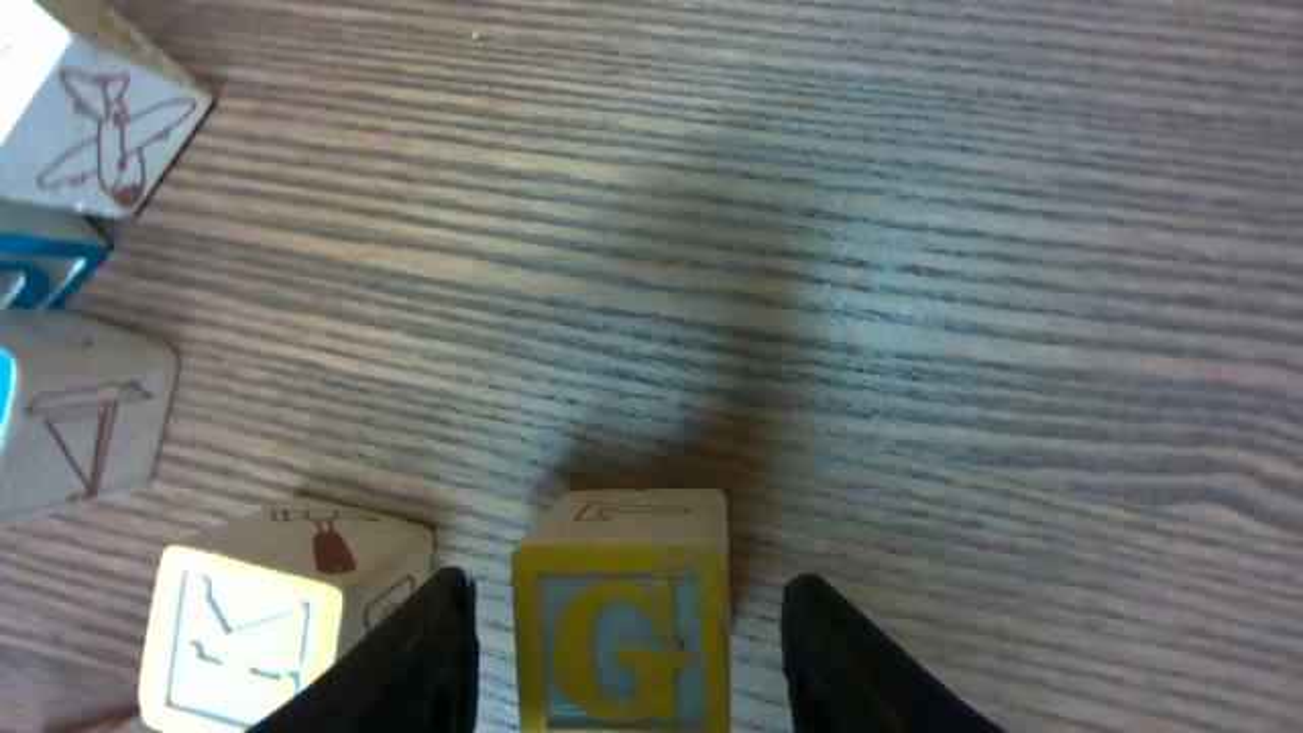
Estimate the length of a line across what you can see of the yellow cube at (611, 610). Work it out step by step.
Physical size ≈ 2.8 cm
Opposite edges: (516, 610), (729, 610)
Size in pixels = 729 - 516 = 213 px
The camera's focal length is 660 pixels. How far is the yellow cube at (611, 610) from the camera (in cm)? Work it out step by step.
Depth = focal length · physical size / size in pixels = 660 · 2.8 / 213 = 8.7 cm
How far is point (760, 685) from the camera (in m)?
0.119
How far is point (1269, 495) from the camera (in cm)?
10.7
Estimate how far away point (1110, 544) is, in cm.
11.0
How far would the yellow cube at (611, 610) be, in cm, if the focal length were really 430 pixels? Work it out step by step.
Depth = focal length · physical size / size in pixels = 430 · 2.8 / 213 = 5.7 cm
